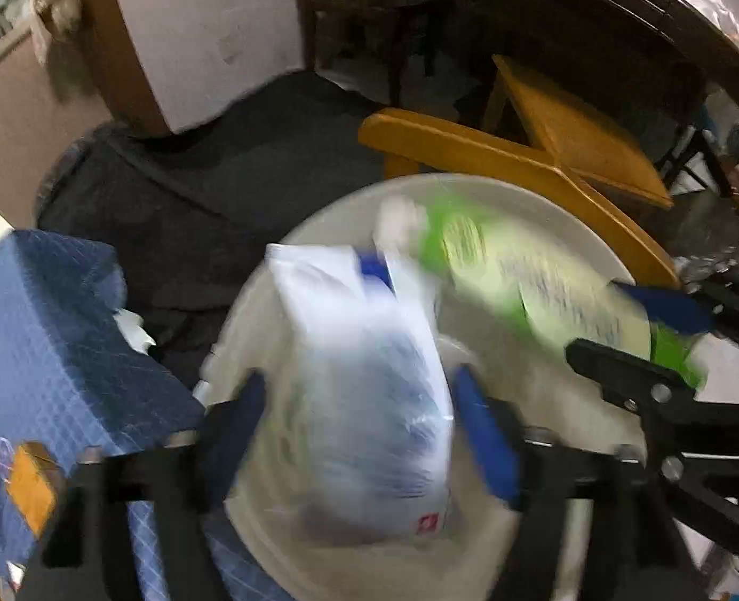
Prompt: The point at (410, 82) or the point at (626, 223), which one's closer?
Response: I'd say the point at (626, 223).

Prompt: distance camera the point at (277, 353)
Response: 14.5 centimeters, roughly.

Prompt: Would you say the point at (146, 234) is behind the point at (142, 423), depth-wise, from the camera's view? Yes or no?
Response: Yes.

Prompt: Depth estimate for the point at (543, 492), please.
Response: 5.6 centimeters or so.

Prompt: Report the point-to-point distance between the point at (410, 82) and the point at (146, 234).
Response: Looks like 113.4 centimeters.

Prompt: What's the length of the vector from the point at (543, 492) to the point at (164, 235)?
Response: Roughly 72.2 centimeters in a straight line.

